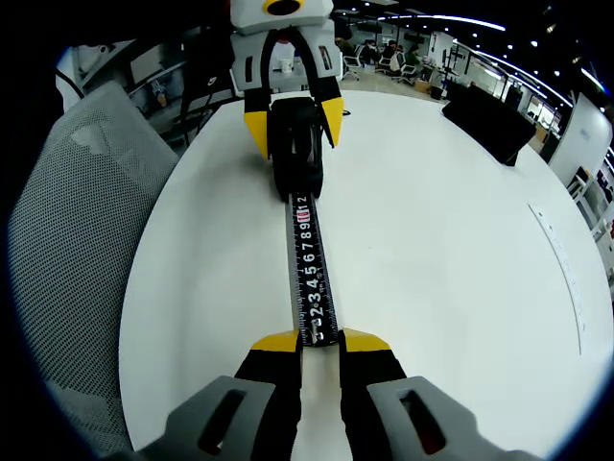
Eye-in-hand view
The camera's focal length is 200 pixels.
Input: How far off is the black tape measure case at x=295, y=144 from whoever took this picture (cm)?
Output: 15.0 cm
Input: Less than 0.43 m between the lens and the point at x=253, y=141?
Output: yes
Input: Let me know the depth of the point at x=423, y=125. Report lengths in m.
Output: 0.322 m
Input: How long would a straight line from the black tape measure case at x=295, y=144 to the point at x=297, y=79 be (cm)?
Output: 90.8 cm
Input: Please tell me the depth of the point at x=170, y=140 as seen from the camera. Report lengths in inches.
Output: 41.1 in
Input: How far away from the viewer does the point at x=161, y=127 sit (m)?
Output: 1.109 m
